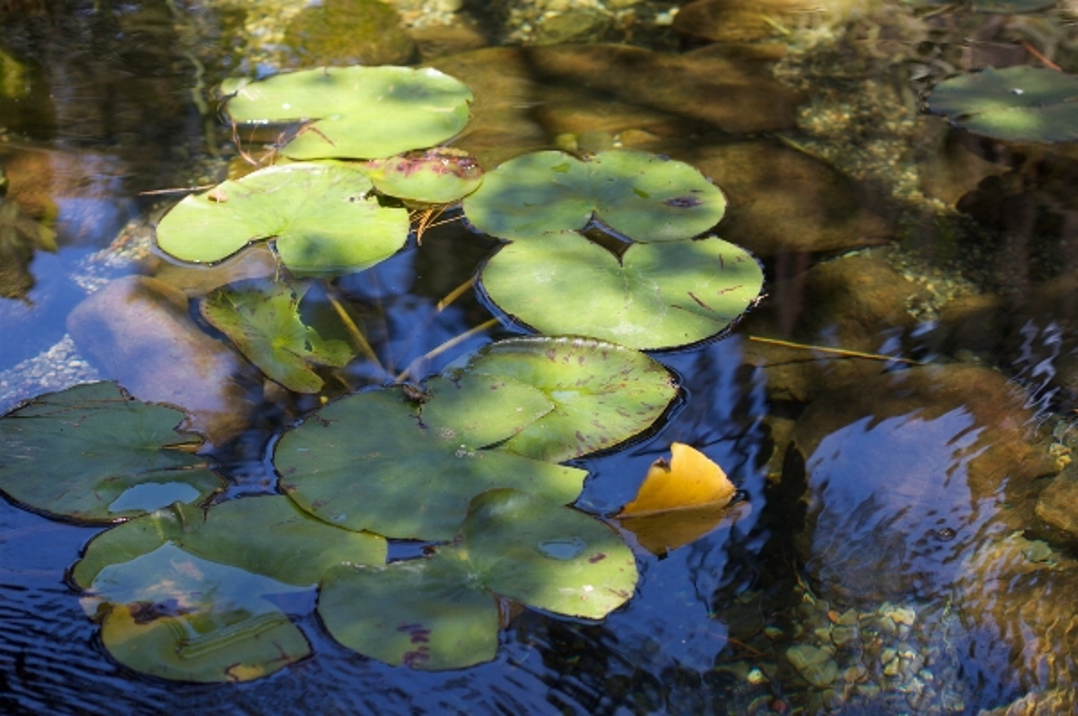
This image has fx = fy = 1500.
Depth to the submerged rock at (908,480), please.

90.6 cm.

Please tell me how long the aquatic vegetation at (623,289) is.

19.1 cm.

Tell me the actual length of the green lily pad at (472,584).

16.7 cm.

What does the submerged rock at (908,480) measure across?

16.3 cm.

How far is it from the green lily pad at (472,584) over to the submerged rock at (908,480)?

27.7 cm.

